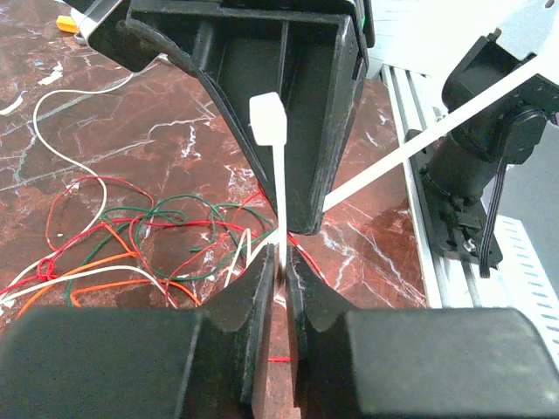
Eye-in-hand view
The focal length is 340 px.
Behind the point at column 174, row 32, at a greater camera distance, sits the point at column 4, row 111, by 18.4cm.
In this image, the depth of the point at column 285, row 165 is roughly 13.6cm.
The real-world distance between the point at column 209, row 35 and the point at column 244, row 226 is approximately 18.0cm.
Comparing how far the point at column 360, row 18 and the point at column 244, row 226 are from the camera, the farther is the point at column 244, row 226.
